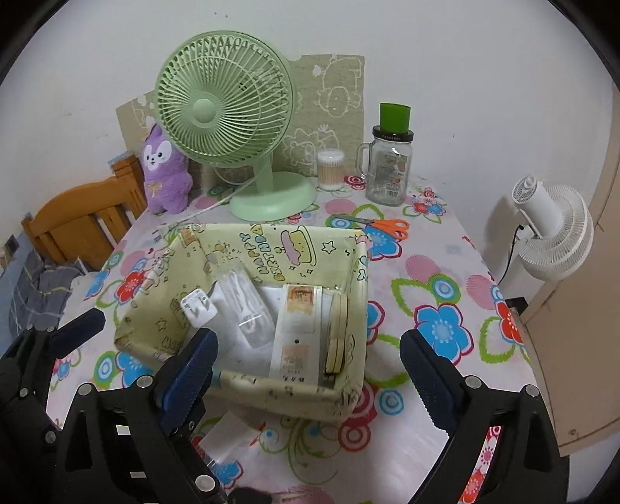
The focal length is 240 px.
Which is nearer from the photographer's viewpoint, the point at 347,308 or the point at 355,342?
the point at 355,342

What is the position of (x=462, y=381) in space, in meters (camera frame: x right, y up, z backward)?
(0.055, -0.041, -0.065)

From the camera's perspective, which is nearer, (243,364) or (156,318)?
(156,318)

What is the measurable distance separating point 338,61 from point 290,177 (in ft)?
0.901

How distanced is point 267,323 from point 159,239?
1.090 ft

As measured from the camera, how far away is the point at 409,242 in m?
0.347

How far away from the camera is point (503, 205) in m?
0.546

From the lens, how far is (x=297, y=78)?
371mm

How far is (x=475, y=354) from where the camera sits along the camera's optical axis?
21.0 cm

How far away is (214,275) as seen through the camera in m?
0.290

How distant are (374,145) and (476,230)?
1.659ft

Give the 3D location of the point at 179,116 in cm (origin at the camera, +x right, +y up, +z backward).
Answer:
(-17.9, 20.8, -24.8)

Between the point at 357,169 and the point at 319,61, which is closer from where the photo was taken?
the point at 319,61

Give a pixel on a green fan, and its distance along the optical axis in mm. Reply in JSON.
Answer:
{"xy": [229, 116], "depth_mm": 245}

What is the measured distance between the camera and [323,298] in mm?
269

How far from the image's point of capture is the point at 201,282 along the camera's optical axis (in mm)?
270

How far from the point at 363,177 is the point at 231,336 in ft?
1.449

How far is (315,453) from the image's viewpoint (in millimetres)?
164
